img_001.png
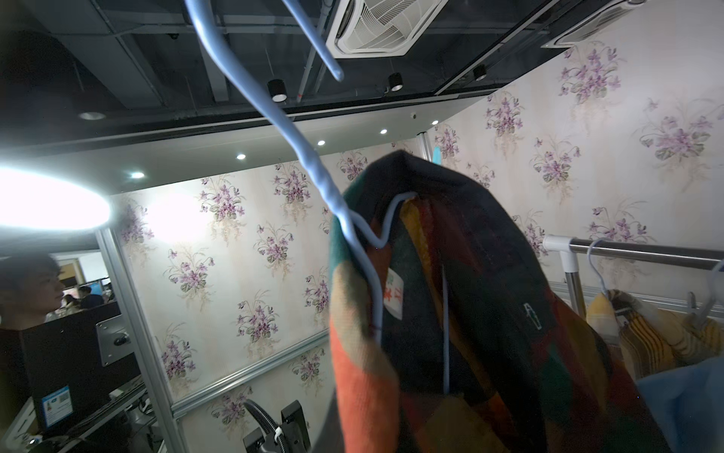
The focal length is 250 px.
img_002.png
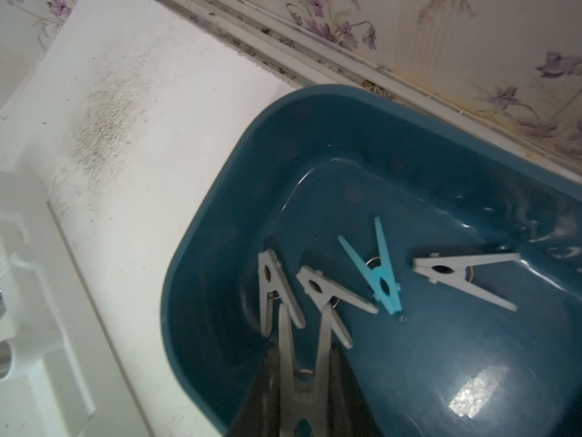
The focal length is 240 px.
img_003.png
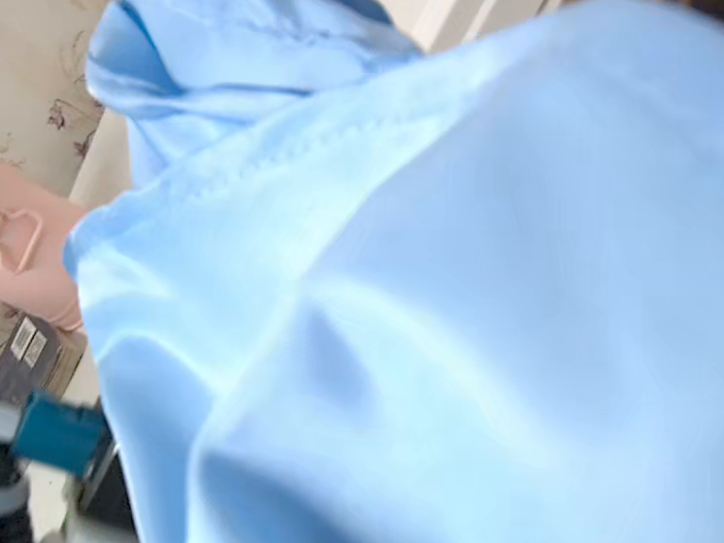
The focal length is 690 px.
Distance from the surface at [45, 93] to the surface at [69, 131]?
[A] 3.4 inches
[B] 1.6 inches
B
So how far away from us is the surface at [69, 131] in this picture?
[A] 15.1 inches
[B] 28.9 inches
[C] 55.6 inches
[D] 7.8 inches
B
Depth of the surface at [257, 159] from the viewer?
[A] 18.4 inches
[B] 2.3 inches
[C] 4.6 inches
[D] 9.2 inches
C
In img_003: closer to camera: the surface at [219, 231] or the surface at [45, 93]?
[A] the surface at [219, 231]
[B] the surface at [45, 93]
A
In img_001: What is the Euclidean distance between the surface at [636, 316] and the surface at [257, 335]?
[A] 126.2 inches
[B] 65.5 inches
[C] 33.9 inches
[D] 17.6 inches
C
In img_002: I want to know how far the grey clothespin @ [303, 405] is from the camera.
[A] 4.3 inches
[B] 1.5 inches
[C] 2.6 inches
C
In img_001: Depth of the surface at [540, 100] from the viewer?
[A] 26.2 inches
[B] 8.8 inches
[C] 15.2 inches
A
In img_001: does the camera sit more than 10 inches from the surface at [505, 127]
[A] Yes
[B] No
A
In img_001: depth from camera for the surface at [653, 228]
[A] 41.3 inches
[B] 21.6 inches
B
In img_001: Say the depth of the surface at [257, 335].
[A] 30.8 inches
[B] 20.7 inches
A
